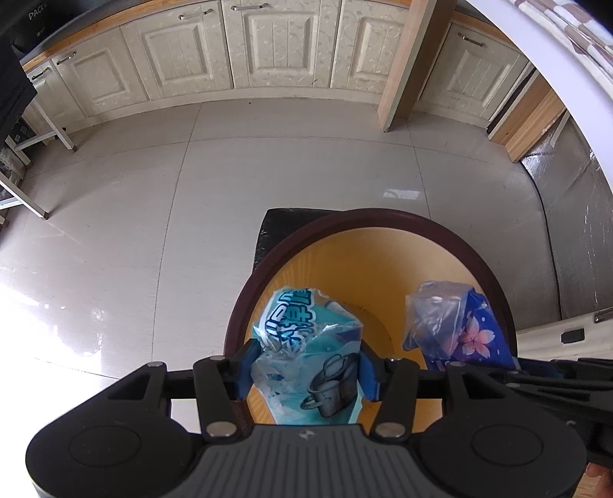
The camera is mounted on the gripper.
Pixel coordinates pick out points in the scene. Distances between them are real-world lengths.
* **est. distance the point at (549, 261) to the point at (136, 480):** 1.21m
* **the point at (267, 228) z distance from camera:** 0.49m
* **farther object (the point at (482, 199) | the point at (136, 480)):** The point at (482, 199)
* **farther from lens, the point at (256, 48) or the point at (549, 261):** The point at (549, 261)
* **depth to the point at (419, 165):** 0.84m
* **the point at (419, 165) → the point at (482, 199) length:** 0.26m
